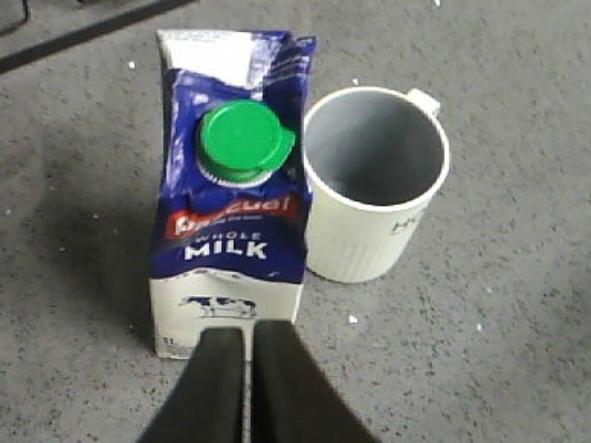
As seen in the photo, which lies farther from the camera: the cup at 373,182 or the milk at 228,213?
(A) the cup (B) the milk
A
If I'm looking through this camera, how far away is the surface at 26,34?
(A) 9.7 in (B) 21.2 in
B
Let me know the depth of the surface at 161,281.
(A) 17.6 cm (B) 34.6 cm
B
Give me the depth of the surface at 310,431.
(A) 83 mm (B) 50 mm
A
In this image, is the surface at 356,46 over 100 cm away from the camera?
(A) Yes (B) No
B
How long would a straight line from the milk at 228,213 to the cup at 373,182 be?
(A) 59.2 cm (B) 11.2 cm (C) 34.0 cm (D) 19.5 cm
D
